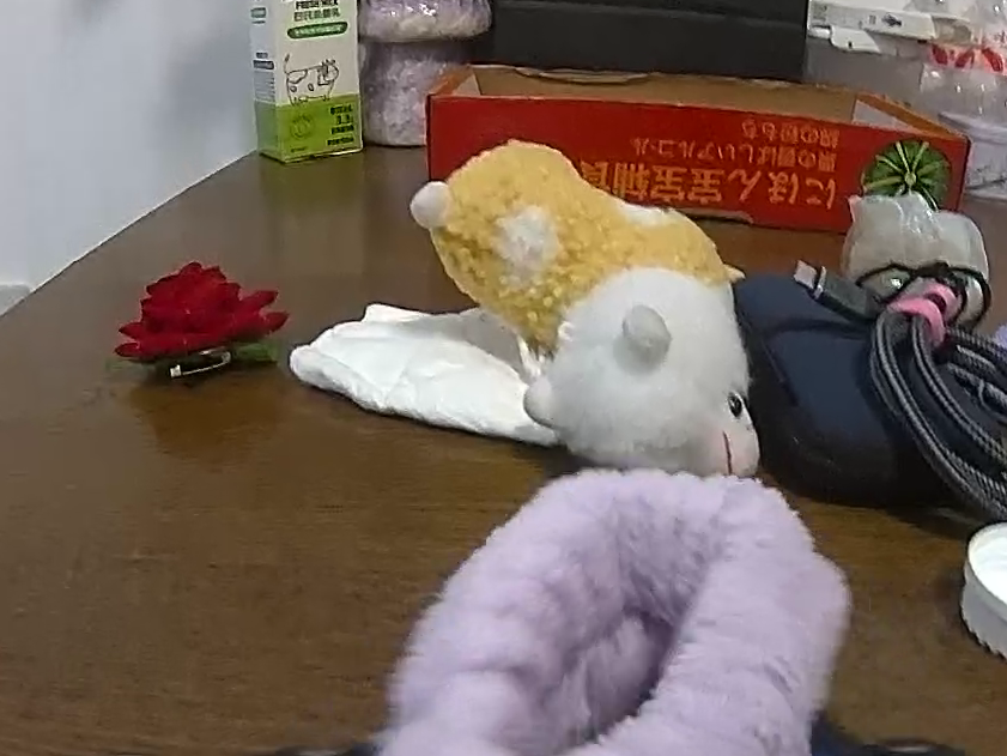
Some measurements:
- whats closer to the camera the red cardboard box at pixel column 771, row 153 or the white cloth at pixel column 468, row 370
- The white cloth is the nearer one.
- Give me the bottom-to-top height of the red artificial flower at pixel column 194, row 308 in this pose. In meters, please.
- It's 0.037 meters tall.
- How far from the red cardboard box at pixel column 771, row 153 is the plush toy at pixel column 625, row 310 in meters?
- Straight line: 0.315 meters.
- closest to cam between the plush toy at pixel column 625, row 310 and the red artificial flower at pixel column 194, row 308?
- The nearer one is the plush toy.
